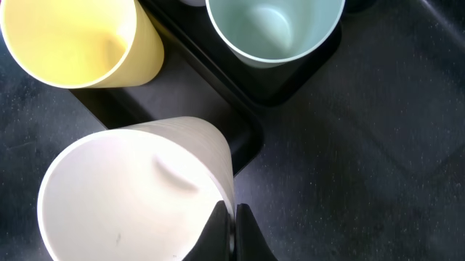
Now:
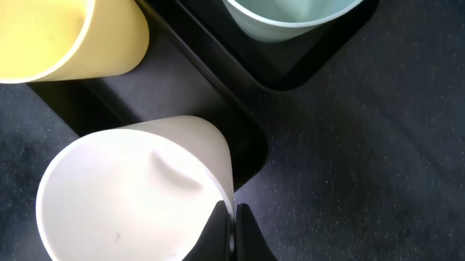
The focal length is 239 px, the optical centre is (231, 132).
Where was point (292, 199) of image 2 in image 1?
[282, 198]
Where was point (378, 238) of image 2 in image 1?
[357, 233]
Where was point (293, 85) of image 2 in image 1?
[281, 102]
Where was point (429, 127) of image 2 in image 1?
[393, 137]
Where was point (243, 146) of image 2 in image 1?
[239, 153]
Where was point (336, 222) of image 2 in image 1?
[320, 218]
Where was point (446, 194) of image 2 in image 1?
[411, 193]
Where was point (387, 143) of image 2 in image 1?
[360, 149]
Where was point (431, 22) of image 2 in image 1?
[388, 53]
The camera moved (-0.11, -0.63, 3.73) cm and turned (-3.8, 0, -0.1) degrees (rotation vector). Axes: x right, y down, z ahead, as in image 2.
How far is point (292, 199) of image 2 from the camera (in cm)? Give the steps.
Same point in image 1: (282, 198)
Lens distortion: small
Corrected for the turn = (282, 198) rotated by (3.8, 0, 0.1) degrees = (281, 181)
Shift in y = 181 - 199 = -18 px
Pixels from centre = 181 - 132 = 49 px
Depth = (focal length · move down - pixels from centre · move ahead) / shift = (239 · (-0.63) - 49 · 3.73) / (-18) = (-150.57 - 182.77) / (-18) = -333.34 / (-18) = 18.5 cm
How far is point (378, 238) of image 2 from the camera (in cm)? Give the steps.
Same point in image 1: (357, 233)
Lens distortion: small
Corrected for the turn = (357, 233) rotated by (3.8, 0, 0.1) degrees = (354, 215)
Shift in x = 354 - 378 = -24 px
Pixels from centre = 354 - 231 = 123 px
Depth = (focal length · move right - pixels from centre · move ahead) / shift = (239 · (-0.11) - 123 · 3.73) / (-24) = (-26.29 - 458.79) / (-24) = -485.08 / (-24) = 20.2 cm
